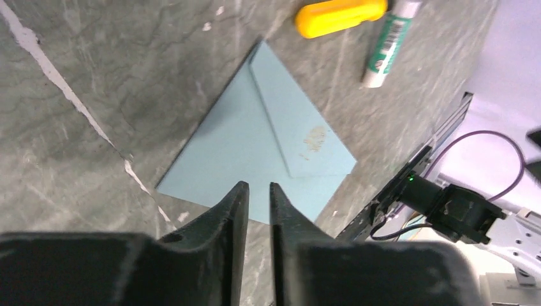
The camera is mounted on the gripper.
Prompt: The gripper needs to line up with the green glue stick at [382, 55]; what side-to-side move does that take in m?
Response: Right by 0.102 meters.

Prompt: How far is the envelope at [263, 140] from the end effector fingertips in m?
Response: About 0.064 meters.

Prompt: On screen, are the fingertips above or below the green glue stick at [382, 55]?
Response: Below.

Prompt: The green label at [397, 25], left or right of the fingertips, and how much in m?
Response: Right by 0.107 meters.

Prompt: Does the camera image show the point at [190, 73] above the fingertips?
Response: Yes.

